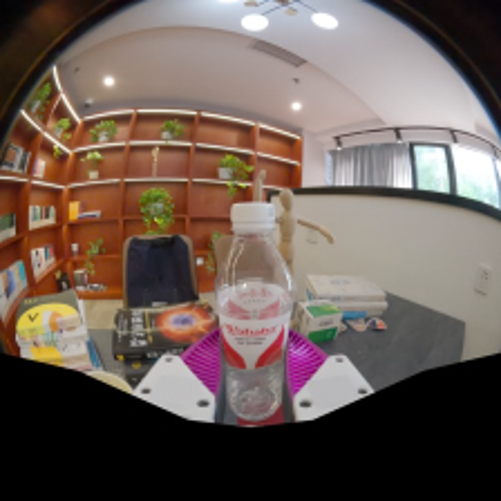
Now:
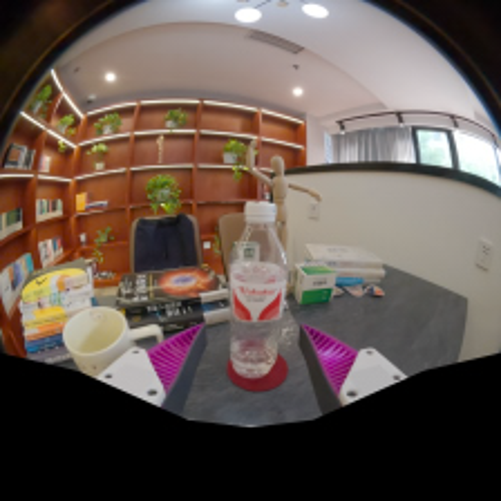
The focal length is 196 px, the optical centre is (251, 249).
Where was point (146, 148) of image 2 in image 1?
[141, 159]
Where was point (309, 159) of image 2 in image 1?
[305, 176]
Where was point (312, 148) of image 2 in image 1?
[307, 164]
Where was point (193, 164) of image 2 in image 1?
[188, 178]
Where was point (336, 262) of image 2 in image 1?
[340, 297]
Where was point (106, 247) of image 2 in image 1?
[97, 258]
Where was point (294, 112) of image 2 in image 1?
[291, 128]
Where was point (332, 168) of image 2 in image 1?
[332, 191]
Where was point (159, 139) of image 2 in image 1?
[155, 151]
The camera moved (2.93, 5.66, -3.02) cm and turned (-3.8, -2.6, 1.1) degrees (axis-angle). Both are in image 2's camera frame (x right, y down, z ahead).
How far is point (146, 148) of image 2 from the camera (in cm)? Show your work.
In image 1: (141, 159)
Lens distortion: too large to triangulate
Depth ≈ 183.8 cm
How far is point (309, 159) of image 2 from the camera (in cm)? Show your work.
In image 1: (305, 176)
Lens distortion: too large to triangulate
Depth ≈ 264.8 cm
